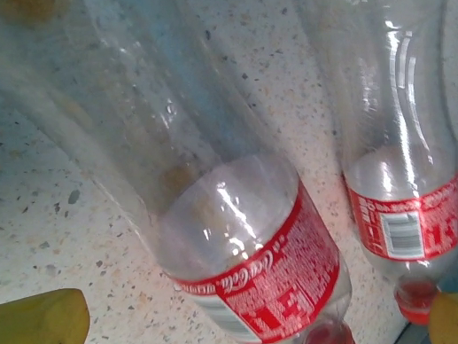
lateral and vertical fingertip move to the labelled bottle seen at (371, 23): right by 48 millimeters, up by 67 millimeters
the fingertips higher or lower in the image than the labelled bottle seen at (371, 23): lower
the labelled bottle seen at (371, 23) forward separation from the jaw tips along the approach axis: 95 millimeters
